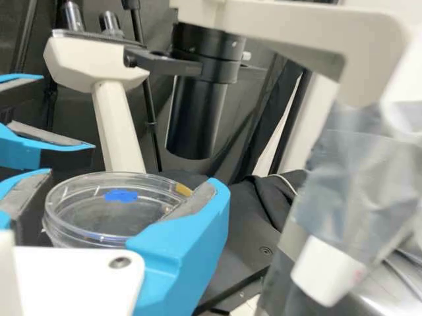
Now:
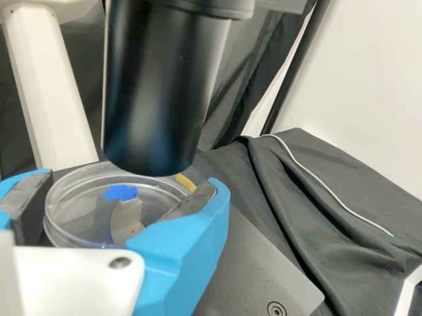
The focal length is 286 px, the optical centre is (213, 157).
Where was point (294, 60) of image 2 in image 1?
[289, 115]
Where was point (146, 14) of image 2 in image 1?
[192, 85]
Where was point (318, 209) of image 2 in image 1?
hidden
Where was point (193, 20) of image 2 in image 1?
[211, 87]
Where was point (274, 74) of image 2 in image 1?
[274, 126]
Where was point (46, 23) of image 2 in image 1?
[119, 92]
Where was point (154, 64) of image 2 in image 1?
[195, 104]
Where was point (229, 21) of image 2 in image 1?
[226, 85]
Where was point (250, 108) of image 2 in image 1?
[257, 154]
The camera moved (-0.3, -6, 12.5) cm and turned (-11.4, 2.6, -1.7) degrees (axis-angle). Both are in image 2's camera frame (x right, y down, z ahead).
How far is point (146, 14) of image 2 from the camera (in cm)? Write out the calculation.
In image 1: (192, 85)
Lens distortion: small
Corrected for the turn = (192, 85) rotated by (11.4, -2.6, 1.7) degrees = (180, 19)
Disparity in x = 180 − 146 = 34 px
Pixels from centre = 180 − 213 = -33 px
Depth = (focal length × move right − pixels from centre × move ahead) ÷ disparity = (286 × (-0.3) − (-33) × 12.5) ÷ 34 = (-85.8 − (-412.5)) ÷ 34 = 326.7 ÷ 34 = 9.6 cm
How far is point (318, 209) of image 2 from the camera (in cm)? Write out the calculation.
In image 1: hidden, so can't triangulate
Depth by eye ≈ 57.2 cm
